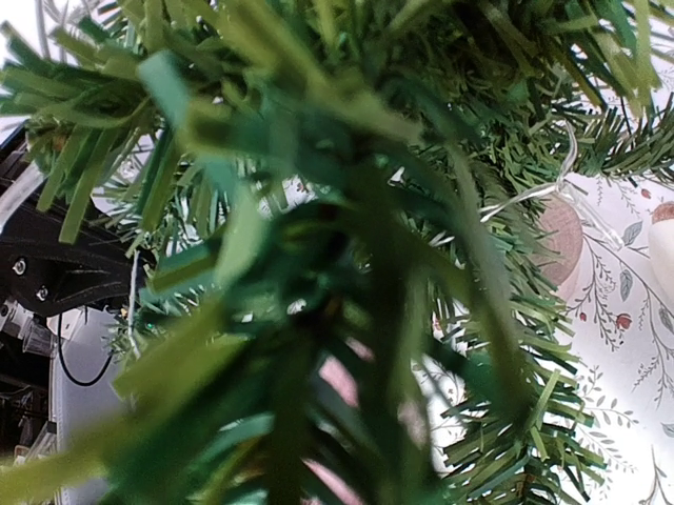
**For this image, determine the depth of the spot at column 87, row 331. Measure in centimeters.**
62.4 centimetres

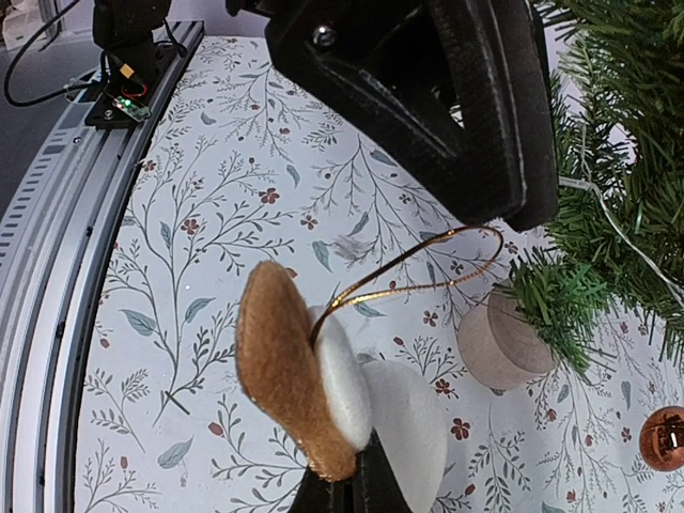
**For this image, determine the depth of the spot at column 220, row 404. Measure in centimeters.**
22.2 centimetres

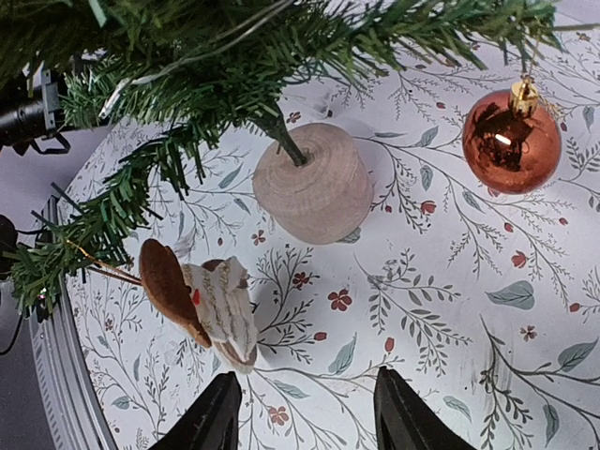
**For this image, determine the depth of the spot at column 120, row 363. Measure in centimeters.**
28.0 centimetres

